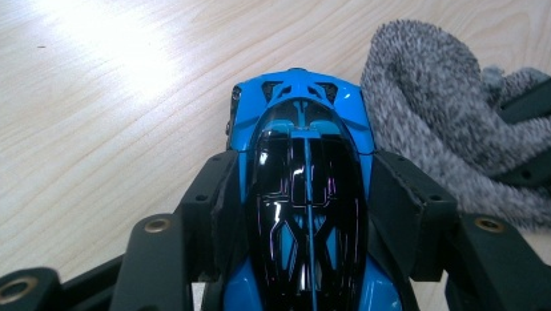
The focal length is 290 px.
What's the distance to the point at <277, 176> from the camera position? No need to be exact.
about 9 centimeters

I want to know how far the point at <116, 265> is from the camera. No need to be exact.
about 6 centimeters

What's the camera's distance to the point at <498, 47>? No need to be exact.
about 21 centimeters

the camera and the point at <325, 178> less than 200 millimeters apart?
yep

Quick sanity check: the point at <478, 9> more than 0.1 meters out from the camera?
yep

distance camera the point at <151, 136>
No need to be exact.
about 15 centimeters

